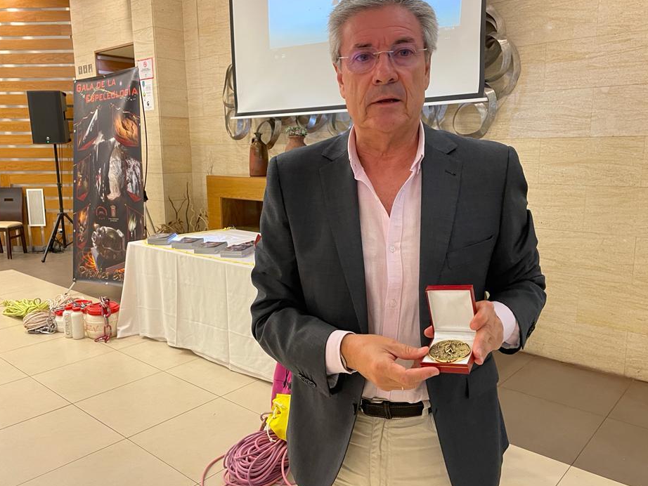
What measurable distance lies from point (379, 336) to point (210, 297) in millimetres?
2605

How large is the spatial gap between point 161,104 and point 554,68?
407 centimetres

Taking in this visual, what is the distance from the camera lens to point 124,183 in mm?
4384

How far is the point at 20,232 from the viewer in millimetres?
7487

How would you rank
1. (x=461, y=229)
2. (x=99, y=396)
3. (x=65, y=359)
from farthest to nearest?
(x=65, y=359)
(x=99, y=396)
(x=461, y=229)

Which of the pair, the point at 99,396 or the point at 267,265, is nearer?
the point at 267,265

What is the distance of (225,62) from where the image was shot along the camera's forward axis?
5.32 m

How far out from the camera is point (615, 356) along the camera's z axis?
124 inches

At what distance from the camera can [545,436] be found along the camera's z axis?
2514mm

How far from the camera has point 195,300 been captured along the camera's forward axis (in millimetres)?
3443

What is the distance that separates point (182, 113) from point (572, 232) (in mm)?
4348

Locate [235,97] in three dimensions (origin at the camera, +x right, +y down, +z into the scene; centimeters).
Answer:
(-88, -144, 502)

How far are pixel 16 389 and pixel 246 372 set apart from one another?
143 cm

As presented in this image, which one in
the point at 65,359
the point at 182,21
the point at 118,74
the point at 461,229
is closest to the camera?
the point at 461,229

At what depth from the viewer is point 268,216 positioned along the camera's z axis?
106cm

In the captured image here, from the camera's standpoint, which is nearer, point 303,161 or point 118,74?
point 303,161

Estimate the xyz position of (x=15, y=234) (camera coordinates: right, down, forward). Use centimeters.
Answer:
(-472, -12, 767)

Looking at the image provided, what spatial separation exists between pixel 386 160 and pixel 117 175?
3.96 meters

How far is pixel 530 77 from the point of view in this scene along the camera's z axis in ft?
10.8

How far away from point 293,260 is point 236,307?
7.19 ft

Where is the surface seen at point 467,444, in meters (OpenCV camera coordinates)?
(0.28, 0.39, 0.98)

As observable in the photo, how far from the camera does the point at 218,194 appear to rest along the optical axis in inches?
206

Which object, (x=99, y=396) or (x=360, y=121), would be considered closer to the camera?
(x=360, y=121)
